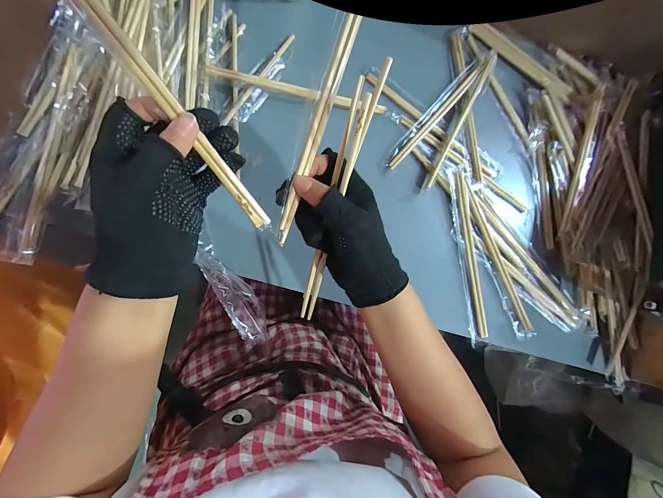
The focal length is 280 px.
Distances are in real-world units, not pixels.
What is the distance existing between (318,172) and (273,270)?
6.20 inches

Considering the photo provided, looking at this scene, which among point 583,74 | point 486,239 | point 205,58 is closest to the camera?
point 205,58

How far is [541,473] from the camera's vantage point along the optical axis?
0.95m

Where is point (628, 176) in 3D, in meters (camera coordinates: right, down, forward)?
(0.458, -0.111, 0.435)

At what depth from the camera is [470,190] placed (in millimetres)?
414

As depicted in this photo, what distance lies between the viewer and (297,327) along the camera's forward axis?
1.443 ft

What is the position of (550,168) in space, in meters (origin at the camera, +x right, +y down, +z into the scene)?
(0.341, -0.125, 0.440)

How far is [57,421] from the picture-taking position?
0.670ft

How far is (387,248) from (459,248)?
0.657ft

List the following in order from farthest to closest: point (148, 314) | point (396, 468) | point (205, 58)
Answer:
point (205, 58), point (396, 468), point (148, 314)

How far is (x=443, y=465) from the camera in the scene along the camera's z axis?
0.892ft

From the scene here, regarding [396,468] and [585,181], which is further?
[585,181]

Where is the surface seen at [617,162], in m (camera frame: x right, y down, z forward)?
(0.442, -0.134, 0.437)

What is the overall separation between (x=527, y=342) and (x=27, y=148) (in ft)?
2.21

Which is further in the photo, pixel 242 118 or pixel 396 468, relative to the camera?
pixel 242 118

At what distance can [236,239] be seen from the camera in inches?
15.16

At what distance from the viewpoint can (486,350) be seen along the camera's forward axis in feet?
2.89

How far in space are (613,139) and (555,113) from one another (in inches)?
3.74

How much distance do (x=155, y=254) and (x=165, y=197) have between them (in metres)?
0.04

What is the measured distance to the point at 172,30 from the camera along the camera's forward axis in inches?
13.84

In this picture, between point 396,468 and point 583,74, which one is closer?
point 396,468

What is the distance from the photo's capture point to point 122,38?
0.19 metres

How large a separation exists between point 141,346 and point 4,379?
246 mm
